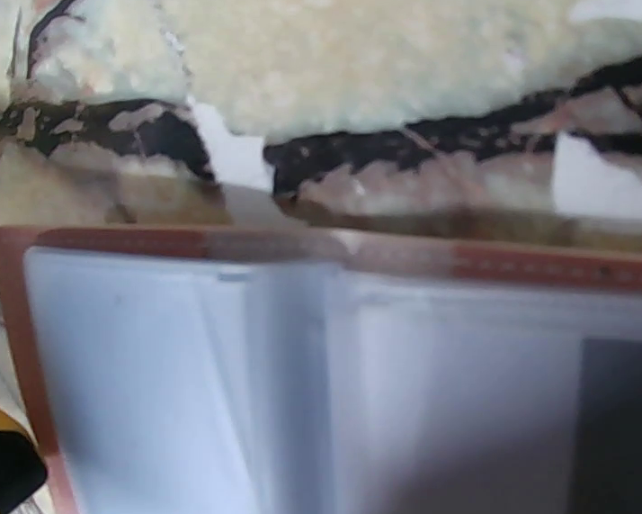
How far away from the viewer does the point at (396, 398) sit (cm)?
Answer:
Depth: 8.3 cm.
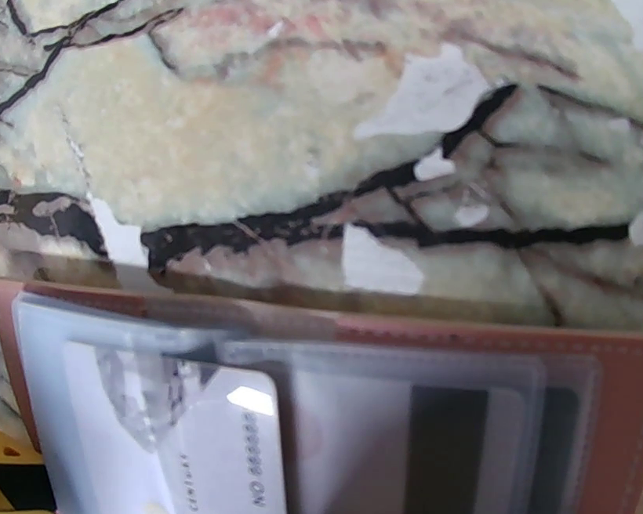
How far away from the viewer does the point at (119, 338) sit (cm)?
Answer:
Depth: 10.8 cm.
